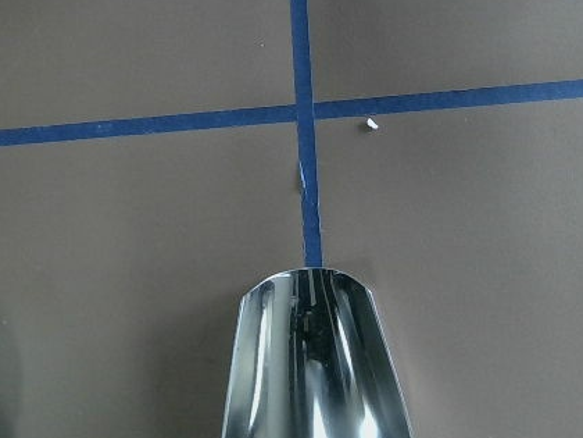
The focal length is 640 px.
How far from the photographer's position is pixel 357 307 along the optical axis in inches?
13.66

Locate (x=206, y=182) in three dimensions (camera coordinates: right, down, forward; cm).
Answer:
(-5.0, -2.1, 37.5)

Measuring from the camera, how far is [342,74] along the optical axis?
36.5 centimetres

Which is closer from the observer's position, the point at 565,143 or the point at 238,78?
the point at 565,143

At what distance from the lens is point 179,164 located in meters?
0.377

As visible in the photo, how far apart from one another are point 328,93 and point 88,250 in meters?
0.168

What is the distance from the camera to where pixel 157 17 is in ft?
1.249

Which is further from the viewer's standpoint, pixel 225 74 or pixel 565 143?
pixel 225 74

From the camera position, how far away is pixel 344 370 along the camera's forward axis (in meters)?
0.340

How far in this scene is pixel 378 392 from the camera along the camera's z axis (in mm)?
337

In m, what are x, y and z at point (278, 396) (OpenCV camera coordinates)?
(-0.007, 0.092, 0.340)

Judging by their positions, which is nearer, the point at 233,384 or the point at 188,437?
the point at 233,384

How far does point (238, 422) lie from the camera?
0.339 m

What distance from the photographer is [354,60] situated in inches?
14.35

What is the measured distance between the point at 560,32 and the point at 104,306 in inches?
11.94

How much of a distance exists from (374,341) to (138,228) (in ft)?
0.494

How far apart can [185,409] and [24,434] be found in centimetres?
9.8

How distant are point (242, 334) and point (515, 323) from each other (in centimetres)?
14.8

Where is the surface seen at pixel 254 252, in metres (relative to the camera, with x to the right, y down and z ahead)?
(-0.021, 0.019, 0.370)

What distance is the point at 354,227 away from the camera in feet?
1.190

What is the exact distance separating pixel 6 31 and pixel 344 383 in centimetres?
29.1
